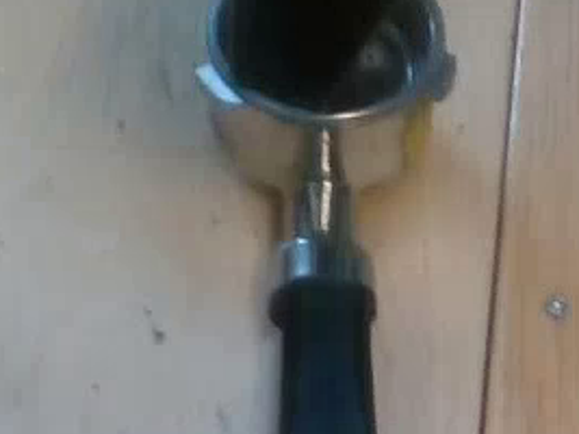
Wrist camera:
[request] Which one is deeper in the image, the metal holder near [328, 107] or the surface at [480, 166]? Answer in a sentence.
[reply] Of the surface at [480, 166] and the metal holder near [328, 107], the more remote from the camera is the surface at [480, 166].
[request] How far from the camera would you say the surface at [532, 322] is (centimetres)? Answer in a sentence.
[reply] Relative to the camera, the surface at [532, 322] sits at a depth of 33.0 cm.
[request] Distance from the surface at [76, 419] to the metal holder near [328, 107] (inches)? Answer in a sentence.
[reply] The vector from the metal holder near [328, 107] to the surface at [76, 419] has a length of 3.7 in.
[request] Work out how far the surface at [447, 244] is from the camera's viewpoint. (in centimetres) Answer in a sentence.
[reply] Seen from the camera, the surface at [447, 244] lies at a depth of 33.9 cm.
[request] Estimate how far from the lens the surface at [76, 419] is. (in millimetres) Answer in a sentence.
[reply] From the viewpoint of this photo, the surface at [76, 419] is 308 mm away.
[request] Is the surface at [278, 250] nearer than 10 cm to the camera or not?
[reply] No
